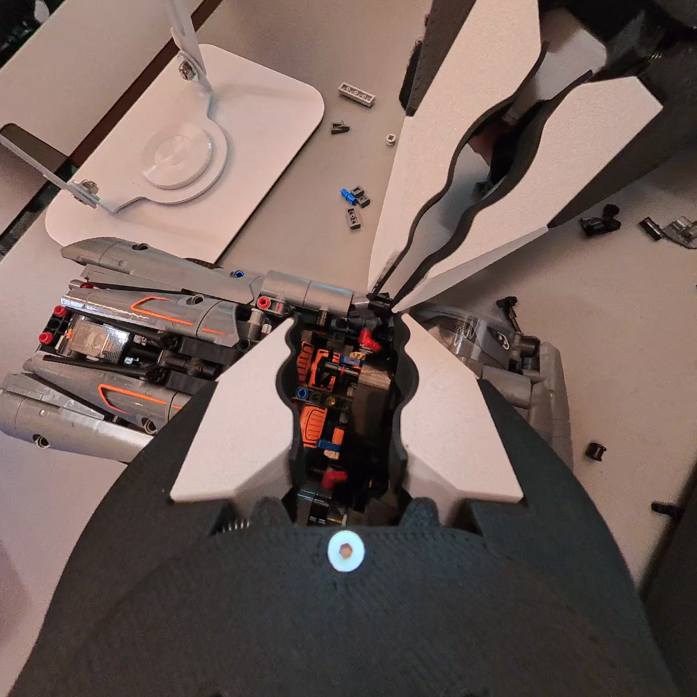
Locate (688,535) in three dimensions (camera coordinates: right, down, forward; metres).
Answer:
(0.172, 0.094, 0.148)

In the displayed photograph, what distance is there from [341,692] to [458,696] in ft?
0.048

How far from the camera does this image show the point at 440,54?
0.091 meters

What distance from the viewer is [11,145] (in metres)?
0.164

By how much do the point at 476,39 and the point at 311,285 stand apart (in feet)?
0.349

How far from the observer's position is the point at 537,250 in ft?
0.652

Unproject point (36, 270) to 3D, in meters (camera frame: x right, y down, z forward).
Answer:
(-0.263, -0.066, 0.246)

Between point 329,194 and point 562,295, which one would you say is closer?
point 562,295

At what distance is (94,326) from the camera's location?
145mm

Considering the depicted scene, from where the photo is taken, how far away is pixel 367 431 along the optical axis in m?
0.139

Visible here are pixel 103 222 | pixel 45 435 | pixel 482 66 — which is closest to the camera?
pixel 482 66

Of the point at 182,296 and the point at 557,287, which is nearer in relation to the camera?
the point at 182,296

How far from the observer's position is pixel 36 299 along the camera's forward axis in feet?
0.788

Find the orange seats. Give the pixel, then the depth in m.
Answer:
[314, 364], 0.150 m

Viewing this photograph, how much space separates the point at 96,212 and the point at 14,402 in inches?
7.19

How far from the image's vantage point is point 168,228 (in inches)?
9.27

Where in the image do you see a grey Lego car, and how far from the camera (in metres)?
(150, 309), 0.145 metres

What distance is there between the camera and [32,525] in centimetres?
20.1

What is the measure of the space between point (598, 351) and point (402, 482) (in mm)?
179
